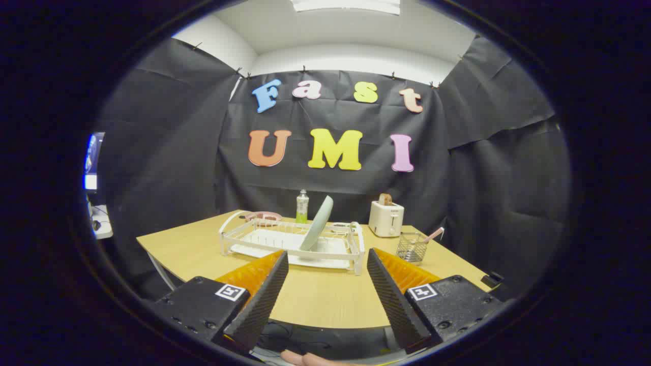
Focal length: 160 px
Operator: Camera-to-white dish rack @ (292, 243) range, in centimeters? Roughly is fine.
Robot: ~54 centimetres.
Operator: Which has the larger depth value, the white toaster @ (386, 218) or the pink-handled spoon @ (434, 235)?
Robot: The white toaster.
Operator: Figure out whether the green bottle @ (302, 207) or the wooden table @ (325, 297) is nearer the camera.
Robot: The wooden table.
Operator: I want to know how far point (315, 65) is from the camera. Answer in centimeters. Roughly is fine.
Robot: ~109 centimetres.
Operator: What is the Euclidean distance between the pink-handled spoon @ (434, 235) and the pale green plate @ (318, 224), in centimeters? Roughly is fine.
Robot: ~36 centimetres.
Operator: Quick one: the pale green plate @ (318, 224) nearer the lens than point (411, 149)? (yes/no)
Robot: Yes.
